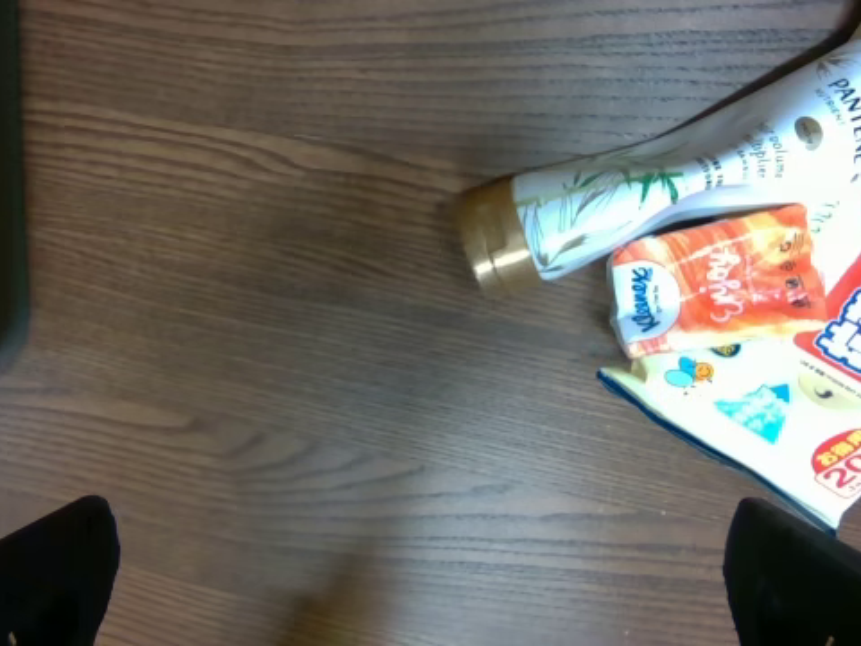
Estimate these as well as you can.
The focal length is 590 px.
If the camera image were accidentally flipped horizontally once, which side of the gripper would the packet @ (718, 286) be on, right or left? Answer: left
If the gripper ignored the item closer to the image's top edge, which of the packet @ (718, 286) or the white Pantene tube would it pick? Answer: the packet
